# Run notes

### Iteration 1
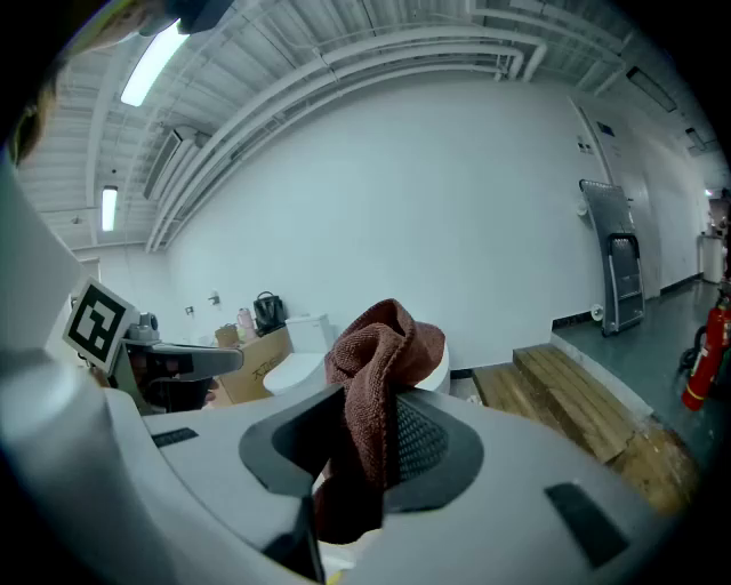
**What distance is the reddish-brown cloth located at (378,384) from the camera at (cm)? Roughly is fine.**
9 centimeters


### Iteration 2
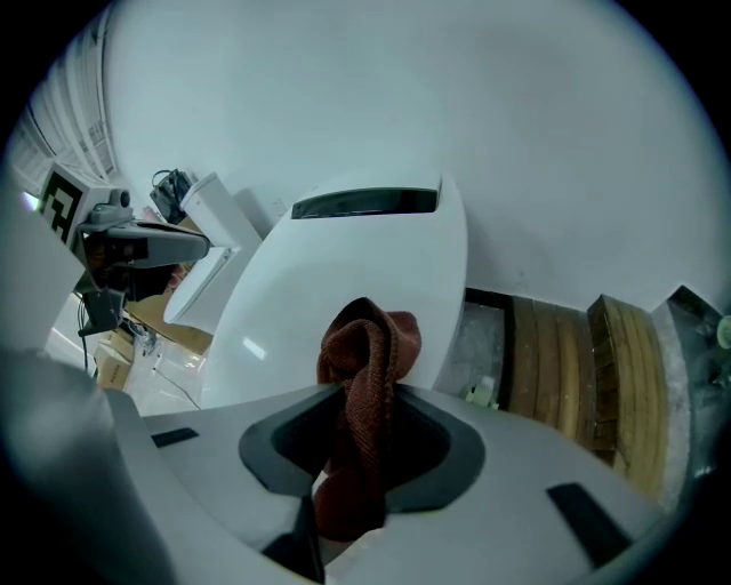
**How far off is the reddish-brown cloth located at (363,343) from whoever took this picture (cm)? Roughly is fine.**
11 centimeters

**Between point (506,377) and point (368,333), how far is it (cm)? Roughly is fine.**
60 centimeters

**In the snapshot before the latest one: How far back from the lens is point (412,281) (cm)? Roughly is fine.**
120 centimeters

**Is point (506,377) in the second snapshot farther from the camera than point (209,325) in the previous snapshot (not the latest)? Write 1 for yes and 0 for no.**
0

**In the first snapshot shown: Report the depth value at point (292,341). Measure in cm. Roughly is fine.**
135 centimeters

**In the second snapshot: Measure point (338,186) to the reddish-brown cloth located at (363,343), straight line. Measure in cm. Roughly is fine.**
32 centimeters

